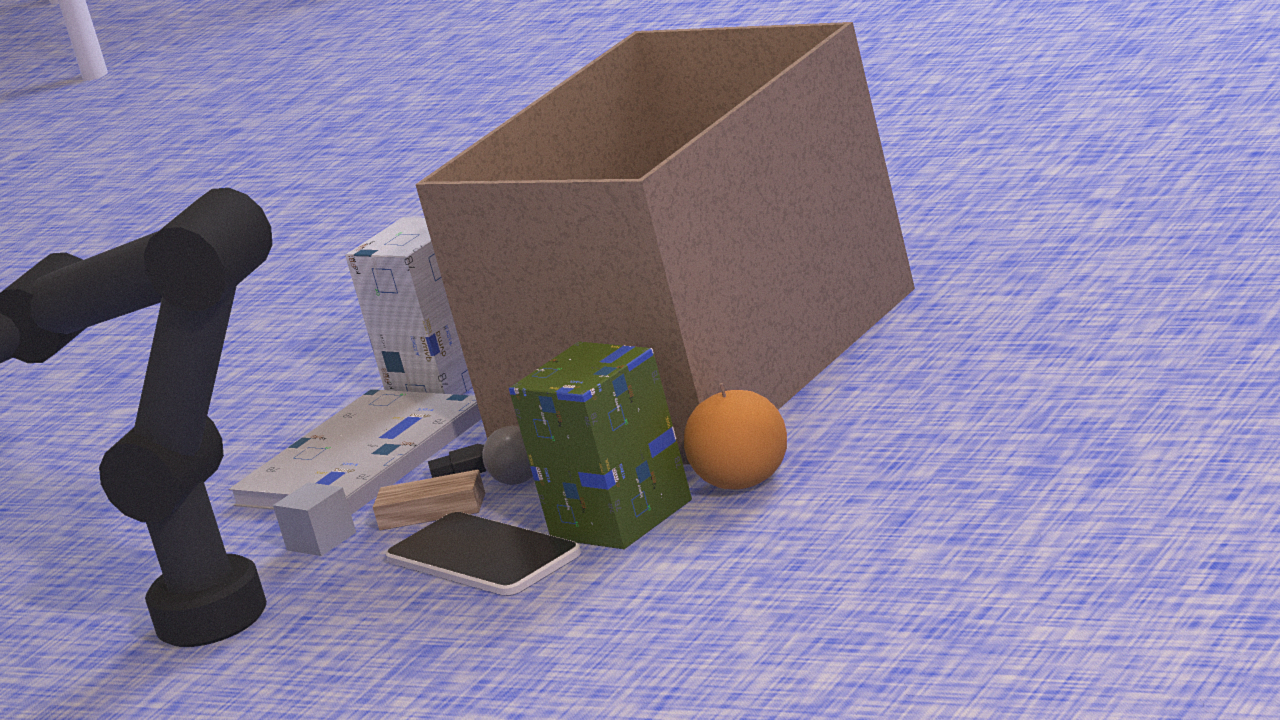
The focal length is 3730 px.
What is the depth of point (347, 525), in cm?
269.0
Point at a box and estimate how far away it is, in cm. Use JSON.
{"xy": [408, 311], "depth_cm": 286.2}
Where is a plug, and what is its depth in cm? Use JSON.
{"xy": [458, 461], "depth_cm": 273.6}
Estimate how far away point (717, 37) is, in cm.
285.9
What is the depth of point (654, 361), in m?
2.564
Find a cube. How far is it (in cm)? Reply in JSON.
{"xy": [314, 519], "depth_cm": 266.5}
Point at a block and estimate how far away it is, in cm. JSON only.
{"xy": [428, 499], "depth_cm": 267.5}
